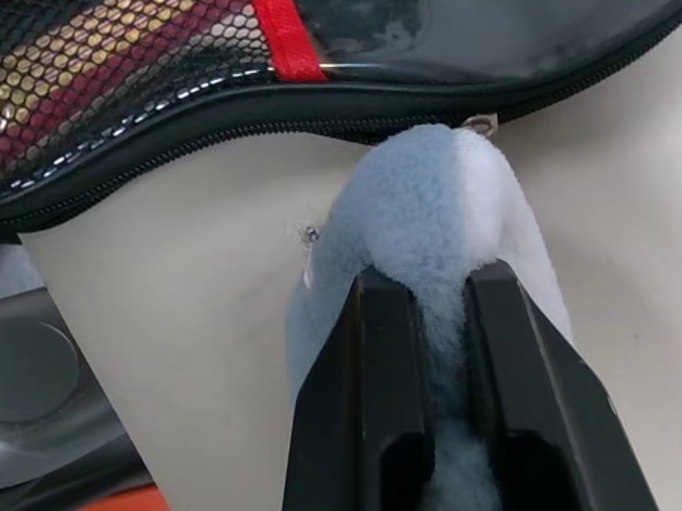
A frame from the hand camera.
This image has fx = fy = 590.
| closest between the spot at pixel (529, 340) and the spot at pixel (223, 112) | The spot at pixel (529, 340) |
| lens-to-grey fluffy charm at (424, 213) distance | 0.09 m |
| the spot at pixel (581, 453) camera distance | 0.06 m |
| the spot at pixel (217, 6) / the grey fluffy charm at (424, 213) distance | 0.09 m |
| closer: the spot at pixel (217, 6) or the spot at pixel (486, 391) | The spot at pixel (486, 391) |
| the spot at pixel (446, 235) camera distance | 0.08 m |
